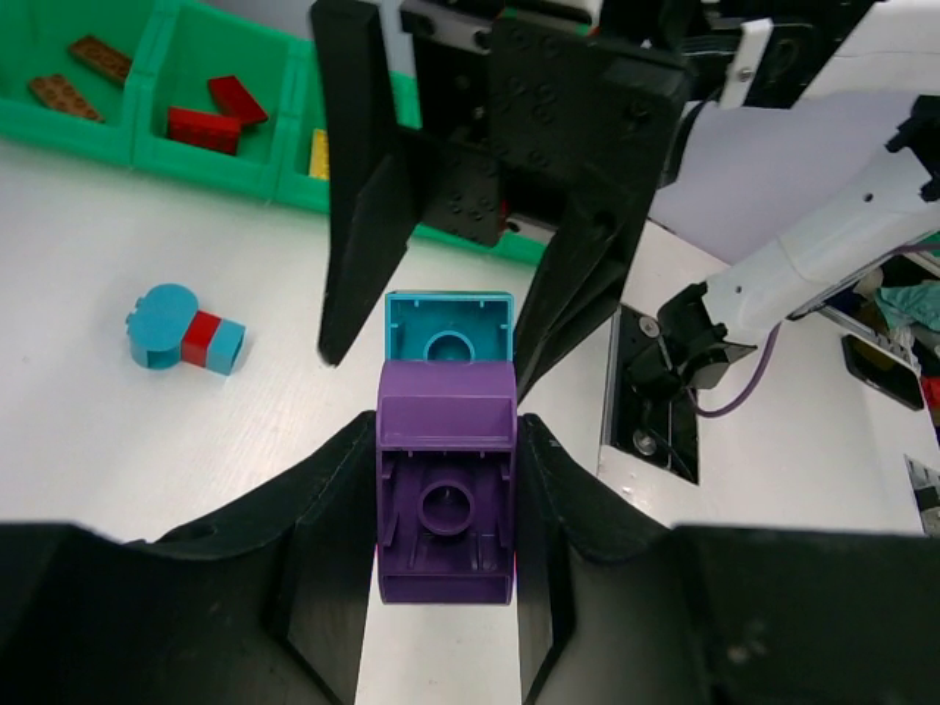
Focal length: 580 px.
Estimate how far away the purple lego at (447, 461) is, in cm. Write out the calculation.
True span ~ 5.5 cm
Endpoints: (447, 362), (447, 602)
Apparent span = 602 - 362 = 240 px
Distance from the camera = focal length * true span / apparent span = 580 * 5.5 / 240 = 13.3 cm
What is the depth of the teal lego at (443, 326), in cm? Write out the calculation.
True span ~ 3.1 cm
Endpoints: (387, 326), (511, 326)
Apparent span = 511 - 387 = 124 px
Distance from the camera = focal length * true span / apparent span = 580 * 3.1 / 124 = 14.5 cm
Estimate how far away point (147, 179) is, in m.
0.522
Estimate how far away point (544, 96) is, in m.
0.172
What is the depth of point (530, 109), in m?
0.178
